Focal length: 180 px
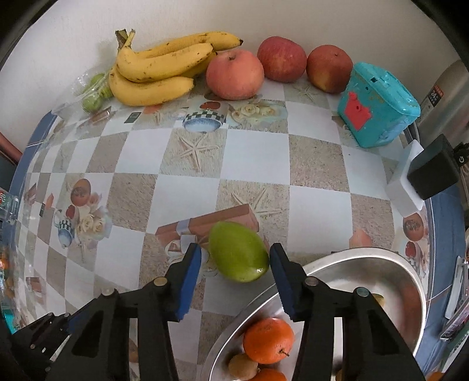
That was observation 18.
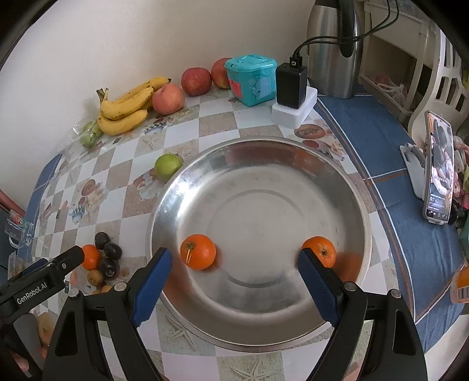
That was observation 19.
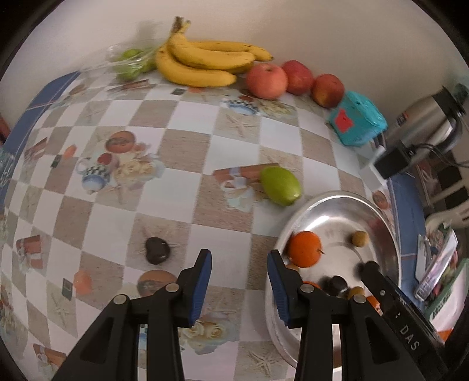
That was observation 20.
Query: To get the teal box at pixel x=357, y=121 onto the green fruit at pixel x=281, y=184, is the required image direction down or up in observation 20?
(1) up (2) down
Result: 2
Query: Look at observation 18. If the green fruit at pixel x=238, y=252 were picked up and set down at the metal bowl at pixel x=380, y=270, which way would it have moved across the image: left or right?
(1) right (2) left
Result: 1
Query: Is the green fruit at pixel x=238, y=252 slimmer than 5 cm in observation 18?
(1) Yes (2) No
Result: 1
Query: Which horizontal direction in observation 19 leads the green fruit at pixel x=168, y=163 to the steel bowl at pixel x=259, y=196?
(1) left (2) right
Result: 2
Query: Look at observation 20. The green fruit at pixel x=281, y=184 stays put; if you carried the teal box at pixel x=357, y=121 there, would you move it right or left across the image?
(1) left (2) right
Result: 1
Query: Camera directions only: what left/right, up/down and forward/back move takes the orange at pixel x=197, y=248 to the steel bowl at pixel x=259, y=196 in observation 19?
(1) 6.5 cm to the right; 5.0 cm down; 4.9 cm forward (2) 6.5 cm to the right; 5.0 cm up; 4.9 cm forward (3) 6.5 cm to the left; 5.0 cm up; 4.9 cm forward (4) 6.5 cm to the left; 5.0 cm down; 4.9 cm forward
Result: 2
